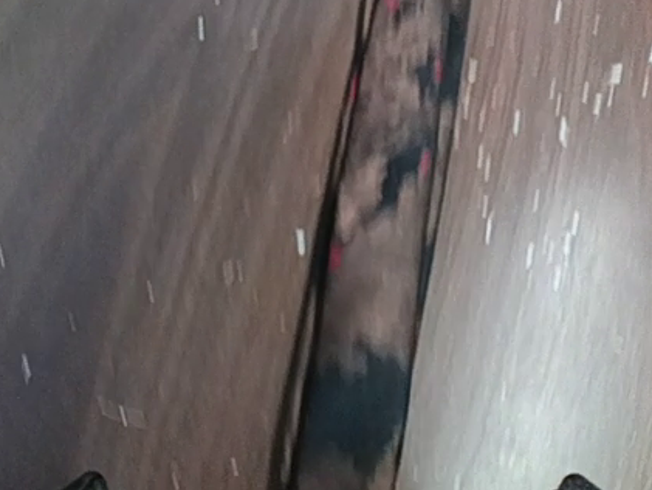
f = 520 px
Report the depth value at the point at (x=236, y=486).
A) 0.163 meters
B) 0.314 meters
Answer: A)
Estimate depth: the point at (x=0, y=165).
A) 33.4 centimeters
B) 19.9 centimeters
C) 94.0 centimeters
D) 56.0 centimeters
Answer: B)
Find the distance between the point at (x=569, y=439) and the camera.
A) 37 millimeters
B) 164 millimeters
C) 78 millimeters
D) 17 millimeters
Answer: B)
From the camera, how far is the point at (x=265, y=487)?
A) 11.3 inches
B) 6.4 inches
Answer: B)
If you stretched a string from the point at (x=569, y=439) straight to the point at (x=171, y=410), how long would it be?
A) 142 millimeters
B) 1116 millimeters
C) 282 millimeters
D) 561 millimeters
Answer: A)
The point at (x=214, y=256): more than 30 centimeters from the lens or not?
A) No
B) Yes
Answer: A)
